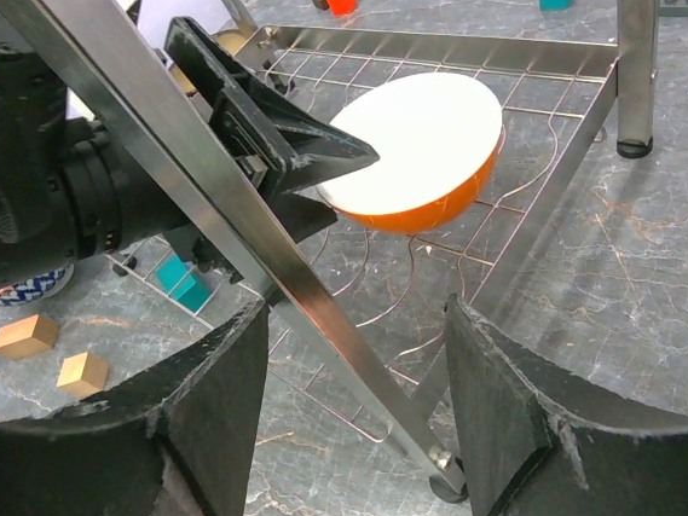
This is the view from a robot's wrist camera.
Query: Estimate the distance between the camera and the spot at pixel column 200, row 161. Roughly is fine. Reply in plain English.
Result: That's 10 cm.
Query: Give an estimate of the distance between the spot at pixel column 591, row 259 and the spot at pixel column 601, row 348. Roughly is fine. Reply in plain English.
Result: Looks like 6 cm.
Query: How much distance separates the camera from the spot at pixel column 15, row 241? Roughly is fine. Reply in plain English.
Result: The depth is 19 cm.
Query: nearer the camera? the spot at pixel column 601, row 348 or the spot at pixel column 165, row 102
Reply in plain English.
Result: the spot at pixel column 165, row 102
